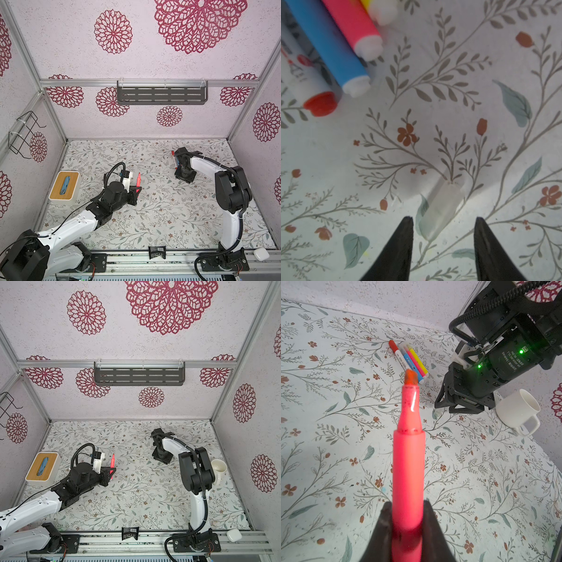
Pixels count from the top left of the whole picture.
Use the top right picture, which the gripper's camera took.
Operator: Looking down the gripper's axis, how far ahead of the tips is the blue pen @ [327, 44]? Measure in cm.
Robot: 2.7 centimetres
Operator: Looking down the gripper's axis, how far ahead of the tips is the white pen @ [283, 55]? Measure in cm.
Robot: 2.4 centimetres
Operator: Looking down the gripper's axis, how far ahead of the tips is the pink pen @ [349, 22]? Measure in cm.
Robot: 2.7 centimetres
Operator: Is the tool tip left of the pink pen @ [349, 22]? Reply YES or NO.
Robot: NO
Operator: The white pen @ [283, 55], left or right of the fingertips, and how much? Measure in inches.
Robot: left 3.0 inches
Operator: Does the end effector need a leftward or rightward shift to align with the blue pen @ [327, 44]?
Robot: left
